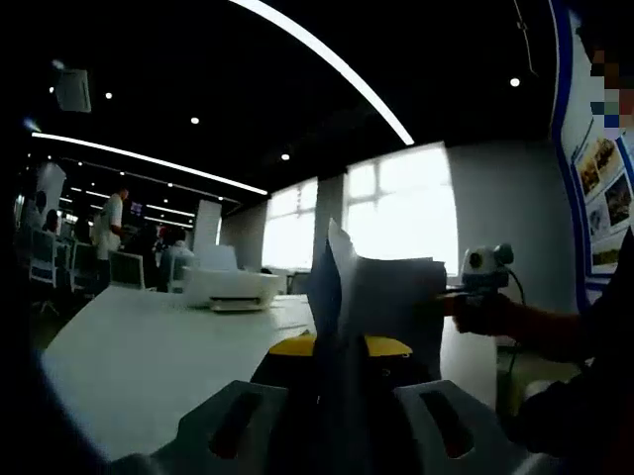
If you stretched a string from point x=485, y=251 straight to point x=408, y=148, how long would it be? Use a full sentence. Measured in 3D, the distance from point x=485, y=251 to point x=408, y=148 is 292 centimeters.
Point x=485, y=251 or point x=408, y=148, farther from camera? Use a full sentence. For point x=485, y=251 versus point x=408, y=148, the deeper object is point x=408, y=148.
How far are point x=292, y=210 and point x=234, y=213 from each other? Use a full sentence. The Euclidean distance from point x=292, y=210 to point x=234, y=213 measures 310 centimeters.
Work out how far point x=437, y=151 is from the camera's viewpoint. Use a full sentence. From where the picture was taken, point x=437, y=151 is about 248 centimeters away.
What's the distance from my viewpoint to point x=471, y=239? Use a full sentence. The photo places point x=471, y=239 at a depth of 208 centimeters.
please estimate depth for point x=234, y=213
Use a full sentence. As far as I can tell, point x=234, y=213 is 617 centimeters from the camera.
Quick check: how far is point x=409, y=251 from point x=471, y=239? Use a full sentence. Between point x=409, y=251 and point x=471, y=239, the distance is 81 centimeters.
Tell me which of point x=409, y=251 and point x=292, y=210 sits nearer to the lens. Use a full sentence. When point x=409, y=251 and point x=292, y=210 are compared by distance to the camera, the closer is point x=409, y=251.
